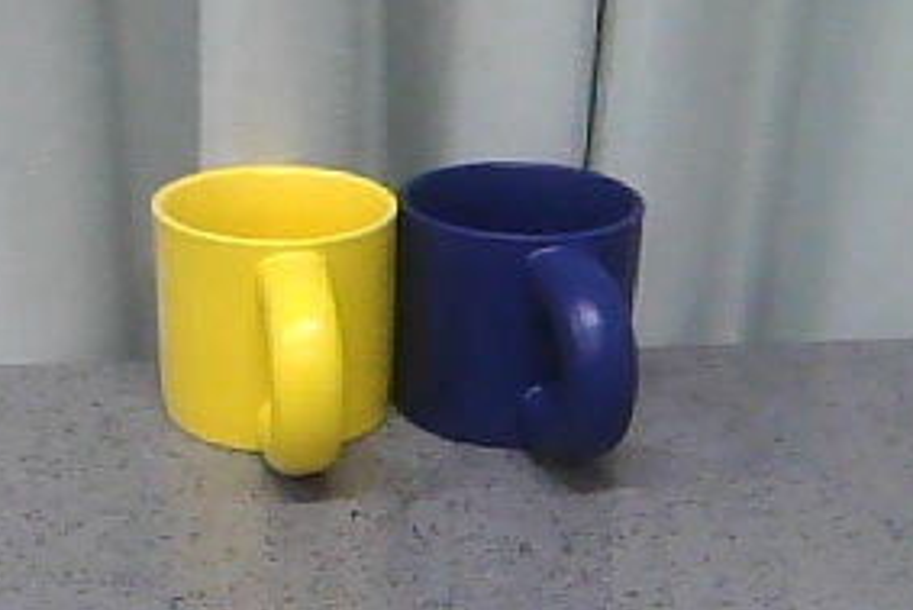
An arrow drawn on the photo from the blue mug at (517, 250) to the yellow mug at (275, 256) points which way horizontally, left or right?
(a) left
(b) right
a

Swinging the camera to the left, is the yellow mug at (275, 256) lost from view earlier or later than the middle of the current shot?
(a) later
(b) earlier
a

